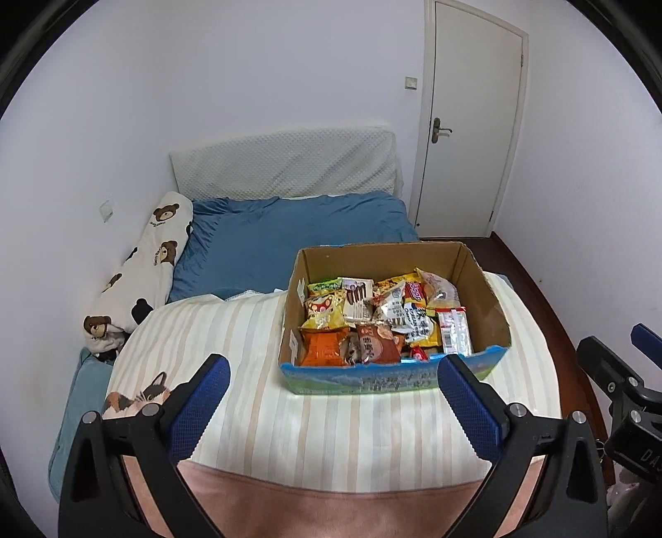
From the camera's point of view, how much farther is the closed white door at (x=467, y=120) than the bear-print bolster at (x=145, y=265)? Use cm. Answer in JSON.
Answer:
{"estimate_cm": 35}
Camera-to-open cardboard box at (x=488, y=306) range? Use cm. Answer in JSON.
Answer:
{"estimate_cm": 35}
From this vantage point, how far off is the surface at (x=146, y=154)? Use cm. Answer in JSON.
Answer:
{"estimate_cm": 101}
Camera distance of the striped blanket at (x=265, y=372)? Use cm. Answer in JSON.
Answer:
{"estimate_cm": 40}
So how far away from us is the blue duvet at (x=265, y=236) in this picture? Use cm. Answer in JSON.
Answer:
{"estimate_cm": 120}
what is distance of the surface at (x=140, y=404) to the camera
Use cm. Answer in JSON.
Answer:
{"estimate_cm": 32}
